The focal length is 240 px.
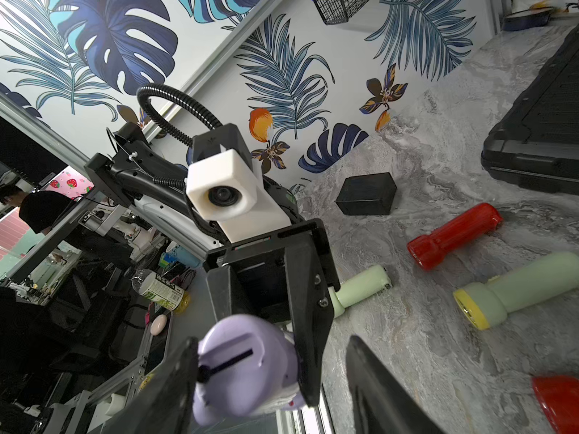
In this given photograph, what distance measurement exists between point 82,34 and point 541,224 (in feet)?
2.869

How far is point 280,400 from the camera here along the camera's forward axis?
113 mm

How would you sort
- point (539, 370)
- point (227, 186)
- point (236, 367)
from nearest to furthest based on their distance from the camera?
point (236, 367)
point (227, 186)
point (539, 370)

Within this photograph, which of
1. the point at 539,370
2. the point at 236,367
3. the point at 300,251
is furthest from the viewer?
the point at 539,370

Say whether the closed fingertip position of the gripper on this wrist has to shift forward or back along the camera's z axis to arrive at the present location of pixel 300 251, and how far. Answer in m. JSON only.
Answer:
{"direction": "forward", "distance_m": 0.070}

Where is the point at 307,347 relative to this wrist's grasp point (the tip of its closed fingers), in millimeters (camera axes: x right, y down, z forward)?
(15, 16, 36)

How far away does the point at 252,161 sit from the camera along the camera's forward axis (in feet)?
0.529

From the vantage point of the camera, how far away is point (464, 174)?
0.454 meters

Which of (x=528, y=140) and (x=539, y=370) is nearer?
(x=539, y=370)

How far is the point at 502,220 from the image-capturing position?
1.229ft

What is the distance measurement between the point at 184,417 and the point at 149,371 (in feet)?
2.329

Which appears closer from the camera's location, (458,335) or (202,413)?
(202,413)

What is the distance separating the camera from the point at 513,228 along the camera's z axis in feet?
1.186

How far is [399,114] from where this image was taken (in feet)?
2.225

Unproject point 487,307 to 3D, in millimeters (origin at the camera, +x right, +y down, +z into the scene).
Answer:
(223, 96, 293)

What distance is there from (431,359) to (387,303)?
0.286ft

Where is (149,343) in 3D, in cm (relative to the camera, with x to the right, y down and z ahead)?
(-42.5, 35.6, 70.9)

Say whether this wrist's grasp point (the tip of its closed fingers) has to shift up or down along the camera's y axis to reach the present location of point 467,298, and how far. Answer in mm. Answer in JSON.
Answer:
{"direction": "down", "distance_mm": 41}

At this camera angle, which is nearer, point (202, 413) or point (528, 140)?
point (202, 413)

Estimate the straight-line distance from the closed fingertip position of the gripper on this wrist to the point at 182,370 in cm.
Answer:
3.5

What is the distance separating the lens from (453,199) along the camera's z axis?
439 millimetres

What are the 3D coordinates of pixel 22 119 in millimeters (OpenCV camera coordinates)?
(-621, -210, 516)

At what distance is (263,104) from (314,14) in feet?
0.733

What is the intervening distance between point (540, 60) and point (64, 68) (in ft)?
3.244

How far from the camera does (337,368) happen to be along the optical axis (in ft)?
1.261

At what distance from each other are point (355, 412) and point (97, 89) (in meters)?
0.745

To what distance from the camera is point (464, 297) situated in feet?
1.008
